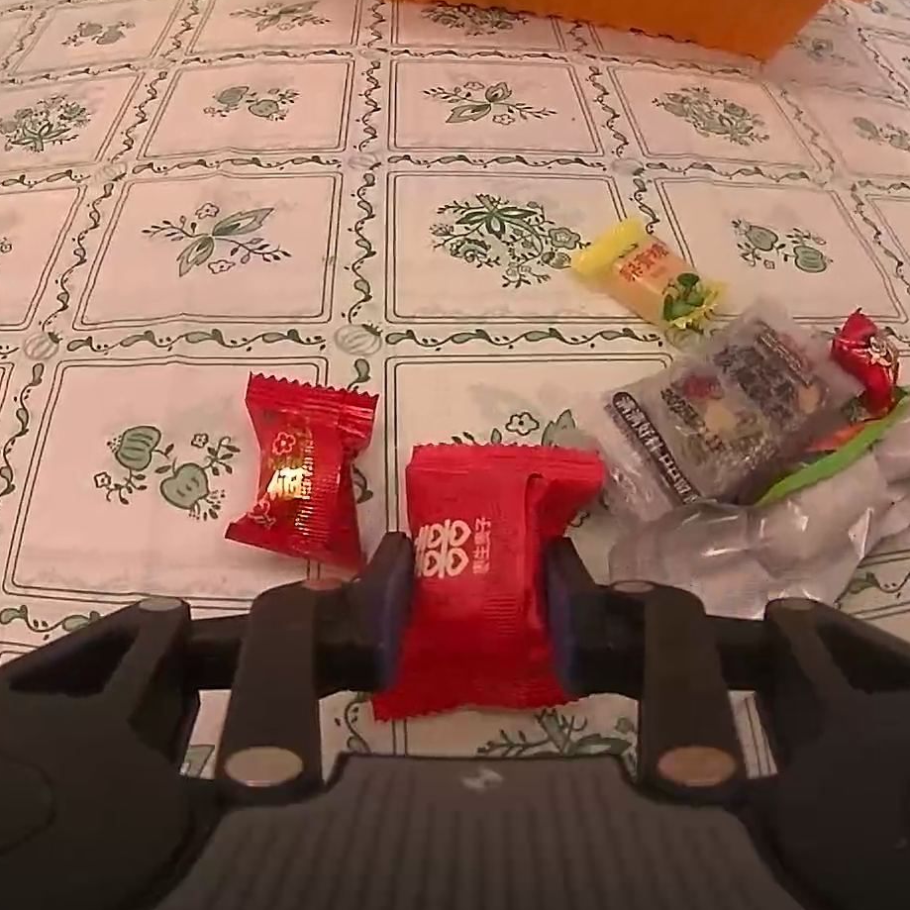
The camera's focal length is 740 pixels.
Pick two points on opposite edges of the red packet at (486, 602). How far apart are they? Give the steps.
Real span ~ 5.8 cm
Opposite edges: (474, 708), (505, 443)
Span in the image = sqrt((505 - 474)**2 + (708 - 443)**2) = 267 px
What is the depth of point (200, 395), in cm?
19.8
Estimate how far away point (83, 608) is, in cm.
15.7
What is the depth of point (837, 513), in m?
0.165
